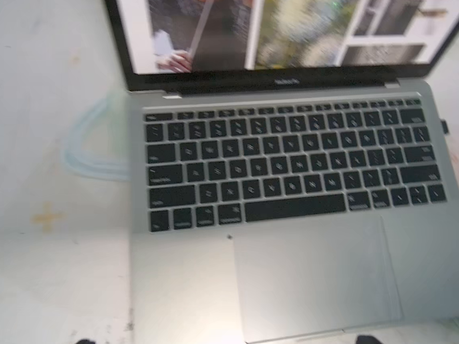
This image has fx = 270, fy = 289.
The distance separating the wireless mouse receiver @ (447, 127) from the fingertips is 31.6 cm.
